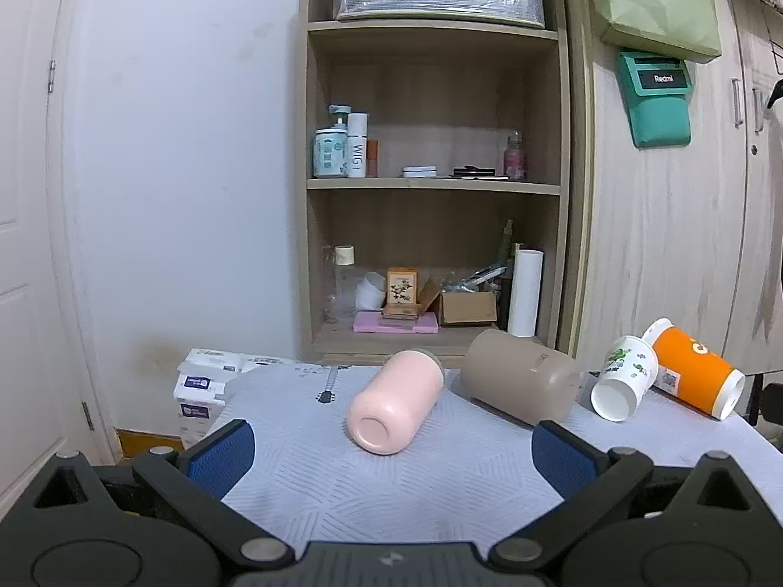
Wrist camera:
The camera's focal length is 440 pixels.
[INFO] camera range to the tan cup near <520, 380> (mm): 382
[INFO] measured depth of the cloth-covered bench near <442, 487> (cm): 32
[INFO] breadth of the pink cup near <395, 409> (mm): 58
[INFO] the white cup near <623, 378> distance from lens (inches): 15
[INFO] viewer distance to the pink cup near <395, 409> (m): 0.34
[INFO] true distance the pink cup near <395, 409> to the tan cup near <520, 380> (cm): 12
